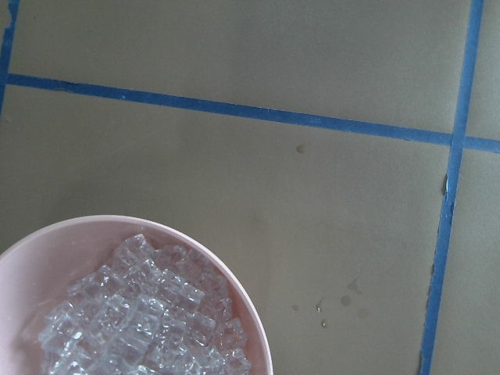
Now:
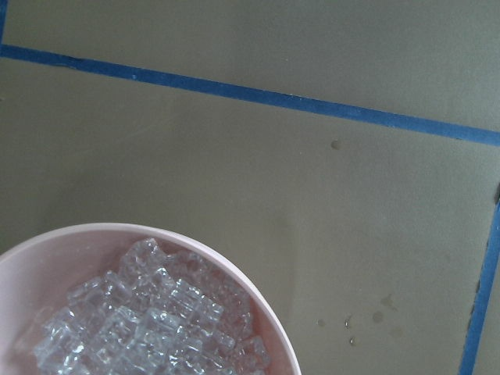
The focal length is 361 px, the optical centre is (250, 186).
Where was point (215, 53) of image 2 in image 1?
[193, 74]
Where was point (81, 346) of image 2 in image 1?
[80, 332]
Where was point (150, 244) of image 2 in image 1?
[139, 239]
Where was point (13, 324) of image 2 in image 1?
[20, 314]
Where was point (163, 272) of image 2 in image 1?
[151, 263]
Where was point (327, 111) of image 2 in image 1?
[292, 120]
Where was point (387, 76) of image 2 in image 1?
[341, 88]
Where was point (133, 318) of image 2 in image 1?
[126, 304]
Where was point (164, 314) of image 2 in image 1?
[152, 299]
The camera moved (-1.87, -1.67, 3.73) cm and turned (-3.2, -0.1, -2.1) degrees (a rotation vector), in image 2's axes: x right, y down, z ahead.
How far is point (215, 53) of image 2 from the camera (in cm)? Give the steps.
Match in image 1: (193, 74)
Lens distortion: small
Corrected for the turn = (193, 74) rotated by (3.2, 0.1, 2.1) degrees = (197, 49)
Disparity in x = 197 - 215 = -18 px
Pixels from centre = 197 - 250 = -53 px
Depth = (focal length × move right - pixels from centre × move ahead) / disparity = (361 × (-1.87) - (-53) × 3.73) / (-18) = (-675.07 - (-197.69)) / (-18) = -477.38 / (-18) = 26.5 cm
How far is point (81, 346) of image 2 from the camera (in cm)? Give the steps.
Match in image 1: (80, 332)
Lens distortion: small
Corrected for the turn = (80, 332) rotated by (3.2, 0.1, 2.1) degrees = (79, 303)
Disparity in y = 303 - 346 = -43 px
Pixels from centre = 303 - 186 = 117 px
Depth = (focal length × move down - pixels from centre × move ahead) / disparity = (361 × (-1.67) - 117 × 3.73) / (-43) = (-602.87 - 436.41) / (-43) = -1039.28 / (-43) = 24.2 cm
